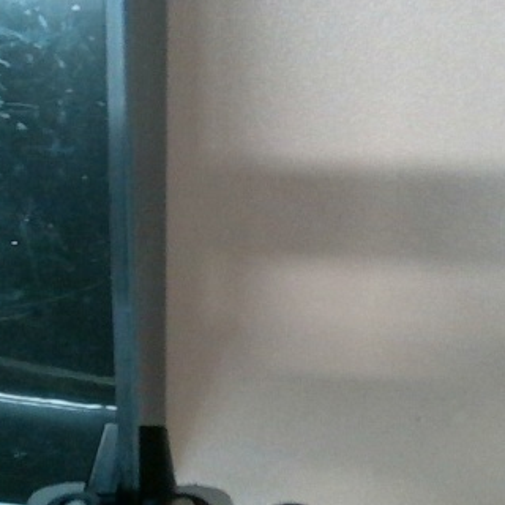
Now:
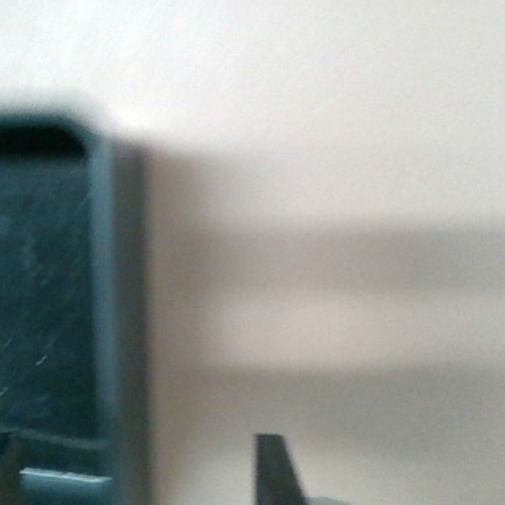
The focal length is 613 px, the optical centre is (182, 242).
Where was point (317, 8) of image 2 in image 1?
out of view
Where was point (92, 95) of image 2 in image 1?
out of view
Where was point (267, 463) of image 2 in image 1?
on the gripper
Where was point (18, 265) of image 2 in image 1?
out of view
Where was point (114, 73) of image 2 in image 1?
out of view
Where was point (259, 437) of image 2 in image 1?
on the gripper
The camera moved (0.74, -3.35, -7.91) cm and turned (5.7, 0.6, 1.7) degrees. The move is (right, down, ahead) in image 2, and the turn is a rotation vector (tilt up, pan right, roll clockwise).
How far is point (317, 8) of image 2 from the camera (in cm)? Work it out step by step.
In image 1: out of view, so can't triangulate
Depth ≈ 24.9 cm
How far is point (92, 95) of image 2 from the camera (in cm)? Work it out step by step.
In image 1: out of view, so can't triangulate
Depth ≈ 26.7 cm
